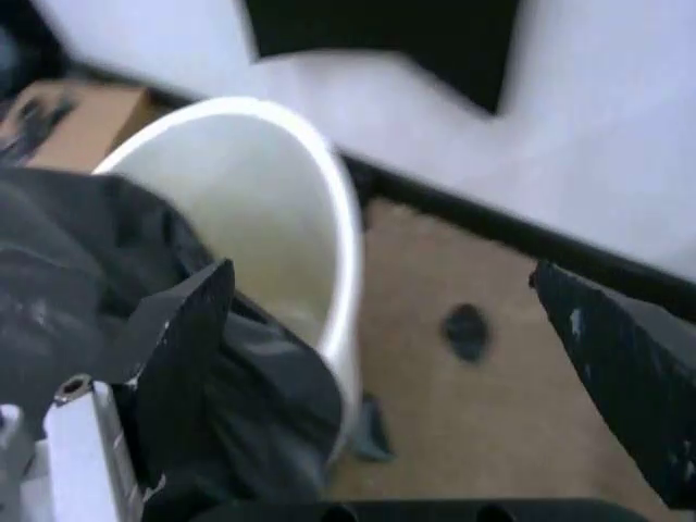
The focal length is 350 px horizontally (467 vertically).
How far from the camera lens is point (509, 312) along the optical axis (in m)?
0.468

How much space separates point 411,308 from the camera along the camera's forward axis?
1.605ft

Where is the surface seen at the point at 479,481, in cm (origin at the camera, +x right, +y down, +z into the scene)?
(15.6, 19.0, 40.6)

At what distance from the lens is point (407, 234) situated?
52.7 centimetres

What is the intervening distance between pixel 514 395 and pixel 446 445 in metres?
0.097

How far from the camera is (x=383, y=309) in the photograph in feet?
1.620

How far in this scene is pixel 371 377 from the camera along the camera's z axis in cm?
46.3

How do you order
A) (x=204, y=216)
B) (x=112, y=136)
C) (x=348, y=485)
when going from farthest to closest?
1. (x=112, y=136)
2. (x=348, y=485)
3. (x=204, y=216)

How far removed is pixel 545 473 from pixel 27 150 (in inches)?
34.45

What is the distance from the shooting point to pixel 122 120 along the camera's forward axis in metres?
0.627

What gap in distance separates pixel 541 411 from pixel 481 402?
68mm

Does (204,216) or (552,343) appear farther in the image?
(552,343)

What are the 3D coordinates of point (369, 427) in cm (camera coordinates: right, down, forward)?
(3.1, 15.3, 43.6)

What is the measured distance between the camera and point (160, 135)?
0.260 meters

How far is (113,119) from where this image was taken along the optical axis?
0.631 metres

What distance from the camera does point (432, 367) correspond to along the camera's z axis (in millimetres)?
459

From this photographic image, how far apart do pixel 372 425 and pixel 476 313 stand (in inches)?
7.01

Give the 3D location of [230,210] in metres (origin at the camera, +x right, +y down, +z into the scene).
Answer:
(-0.098, -0.033, 0.304)

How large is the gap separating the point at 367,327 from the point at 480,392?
0.510ft

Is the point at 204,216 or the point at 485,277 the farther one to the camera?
the point at 485,277

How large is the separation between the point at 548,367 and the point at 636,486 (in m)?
0.120

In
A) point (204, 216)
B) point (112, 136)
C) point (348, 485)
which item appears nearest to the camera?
point (204, 216)

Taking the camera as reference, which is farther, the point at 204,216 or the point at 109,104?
the point at 109,104
